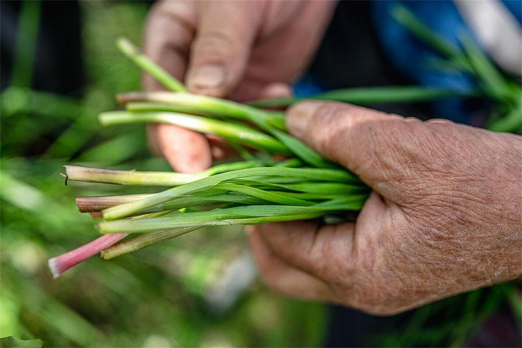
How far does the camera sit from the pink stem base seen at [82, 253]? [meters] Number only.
0.273
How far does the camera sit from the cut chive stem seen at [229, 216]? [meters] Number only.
0.283
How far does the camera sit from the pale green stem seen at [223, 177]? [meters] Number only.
0.279
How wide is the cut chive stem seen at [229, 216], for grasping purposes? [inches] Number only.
0.3
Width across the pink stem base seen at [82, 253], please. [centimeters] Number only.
0.6
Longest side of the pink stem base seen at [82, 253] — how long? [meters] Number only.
0.038
